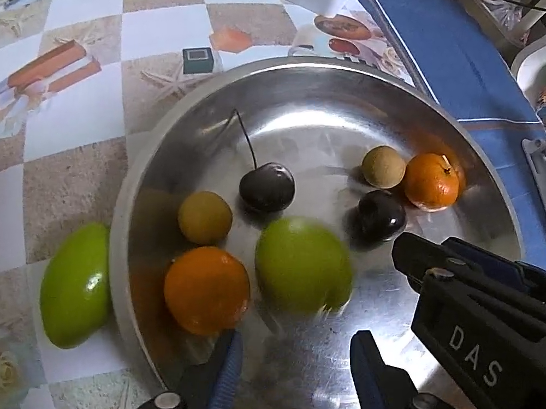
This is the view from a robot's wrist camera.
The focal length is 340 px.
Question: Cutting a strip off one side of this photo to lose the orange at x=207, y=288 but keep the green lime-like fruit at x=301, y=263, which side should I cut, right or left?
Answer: left

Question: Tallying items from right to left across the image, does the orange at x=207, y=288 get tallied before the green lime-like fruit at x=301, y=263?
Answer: no

